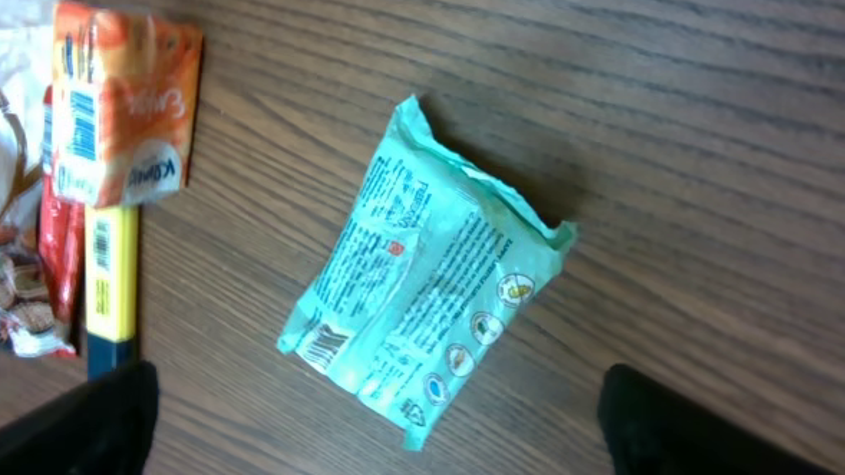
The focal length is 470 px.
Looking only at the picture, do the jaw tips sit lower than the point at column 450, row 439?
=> no
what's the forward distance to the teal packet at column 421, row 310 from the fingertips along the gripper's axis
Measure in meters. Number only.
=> 0.072
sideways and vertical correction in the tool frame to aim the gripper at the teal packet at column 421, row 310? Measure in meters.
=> right by 0.014 and down by 0.034
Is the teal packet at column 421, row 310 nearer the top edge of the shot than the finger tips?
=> yes
